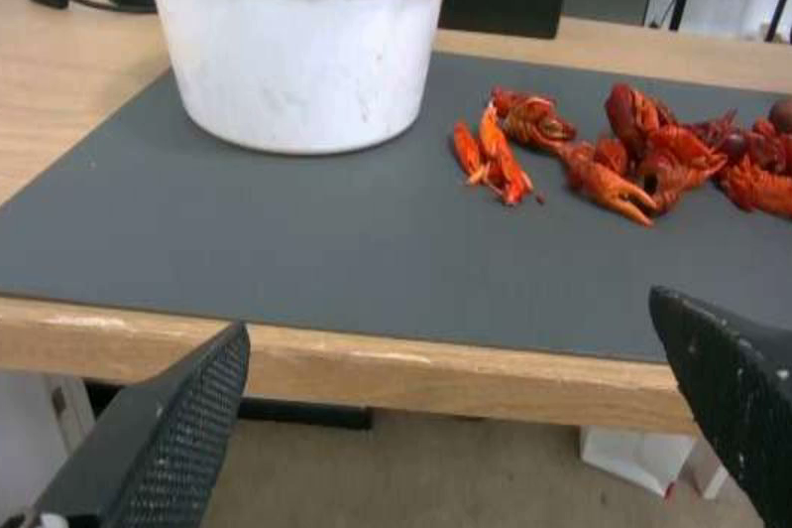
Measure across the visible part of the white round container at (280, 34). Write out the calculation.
Physical size ≈ 18.3 cm
Edges: (164, 30), (431, 41)
Apparent size = √((431 − 164)² + (41 − 30)²) = 267 px
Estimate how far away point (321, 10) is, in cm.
29.4
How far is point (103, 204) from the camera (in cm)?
27.5
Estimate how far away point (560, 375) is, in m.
0.214
